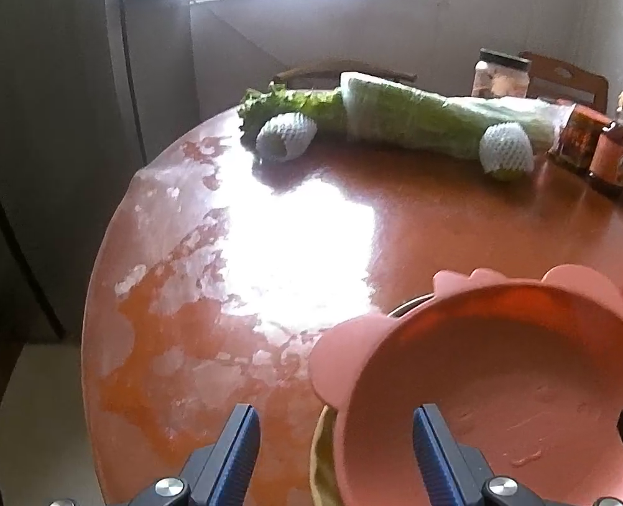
What's the range from the camera to the spot at (80, 267)?
95.4 centimetres
Based on this photo, what's the distance between the spot at (80, 267) and the spot at (398, 224)?
97.5 centimetres
Judging by depth only, is the spot at (127, 458) nearer to the viewer than the spot at (269, 250)?
yes
The spot at (239, 69) is further than the spot at (353, 470) by how much?
115.5 centimetres
Using depth, how far is the spot at (127, 458) from the spot at (239, 69)?
137.2 centimetres
Which one is farther, camera-wise: the spot at (398, 224) or the spot at (508, 400)?
the spot at (398, 224)
What is the direct line distance between the spot at (353, 470) and the spot at (508, 400)?
7.9 centimetres
